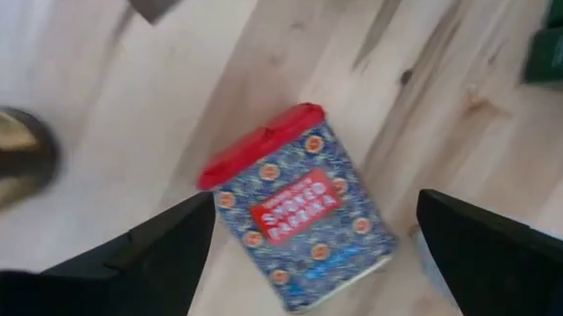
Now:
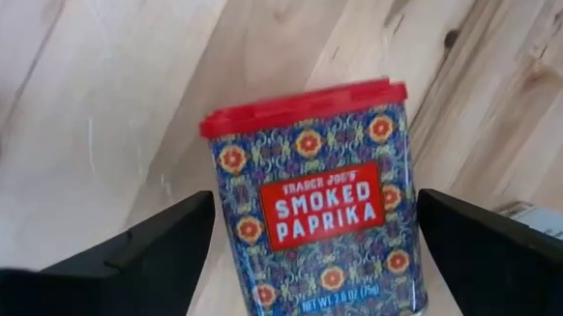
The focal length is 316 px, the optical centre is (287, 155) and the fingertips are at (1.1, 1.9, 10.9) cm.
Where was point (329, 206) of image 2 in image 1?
[299, 206]
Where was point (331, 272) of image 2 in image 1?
[318, 248]
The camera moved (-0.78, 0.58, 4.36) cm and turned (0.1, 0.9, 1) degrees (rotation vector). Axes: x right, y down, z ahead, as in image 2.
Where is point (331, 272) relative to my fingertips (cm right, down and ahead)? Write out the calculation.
Match in image 1: (318, 248)
Lens distortion: small
With the camera's turn undone = (318, 248) rotated by (-0.1, -0.9, -1) degrees = (315, 248)
Shift in y = 248 - 272 = -24 px
Pixels from centre = 248 - 155 = 93 px
Depth = (focal length * move down - pixels from centre * move ahead) / shift = (316 * 0.58 - 93 * 4.36) / (-24) = (183.28 - 405.48) / (-24) = -222.2 / (-24) = 9.3 cm
Right of the camera = (x - centre x) * depth / focal length = (331 - 287) * 9.3 / 316 = 1.3 cm
Down from the camera = (y - centre y) * depth / focal length = (272 - 155) * 9.3 / 316 = 3.4 cm
From the fingertips = (right, down, depth) - fingertips = (1.3, 3.4, 9.3) - (1.1, 1.9, 10.9) = (0.2, 1.5, -1.6) cm
Would closing now pinch that exact spot? yes
